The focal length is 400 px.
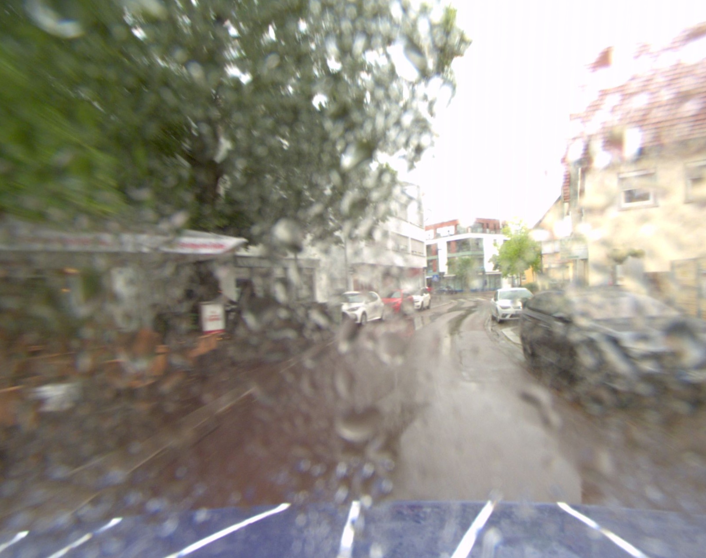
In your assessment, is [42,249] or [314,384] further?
[314,384]

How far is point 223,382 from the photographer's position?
7896 mm

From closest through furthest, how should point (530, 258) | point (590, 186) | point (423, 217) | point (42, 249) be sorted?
point (42, 249)
point (590, 186)
point (530, 258)
point (423, 217)

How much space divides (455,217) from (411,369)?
67.3 m

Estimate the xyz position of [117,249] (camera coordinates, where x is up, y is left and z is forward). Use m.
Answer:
(0.41, 3.51, 6.03)

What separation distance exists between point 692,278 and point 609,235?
285cm

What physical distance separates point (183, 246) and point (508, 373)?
6.12 m

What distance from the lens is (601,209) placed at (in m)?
14.5

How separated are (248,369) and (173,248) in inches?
123

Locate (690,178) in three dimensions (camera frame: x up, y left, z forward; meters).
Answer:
(3.30, -11.15, 13.30)

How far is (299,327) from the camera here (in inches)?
592

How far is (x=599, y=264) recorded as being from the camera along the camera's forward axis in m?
14.5

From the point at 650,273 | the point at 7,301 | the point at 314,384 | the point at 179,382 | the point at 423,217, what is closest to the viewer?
the point at 314,384

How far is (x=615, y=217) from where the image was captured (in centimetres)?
1428

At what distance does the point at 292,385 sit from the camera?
7.03 metres

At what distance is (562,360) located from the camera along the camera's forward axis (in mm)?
6233

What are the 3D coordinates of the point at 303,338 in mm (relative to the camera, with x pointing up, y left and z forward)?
(-2039, 1681, 13444)

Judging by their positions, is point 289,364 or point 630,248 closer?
point 289,364

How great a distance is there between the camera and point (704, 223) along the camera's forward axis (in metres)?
13.1

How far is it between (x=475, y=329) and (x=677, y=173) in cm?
835

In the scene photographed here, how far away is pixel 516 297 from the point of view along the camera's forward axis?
16438mm

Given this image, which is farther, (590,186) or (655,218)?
(590,186)

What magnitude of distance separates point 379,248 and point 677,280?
1771 centimetres
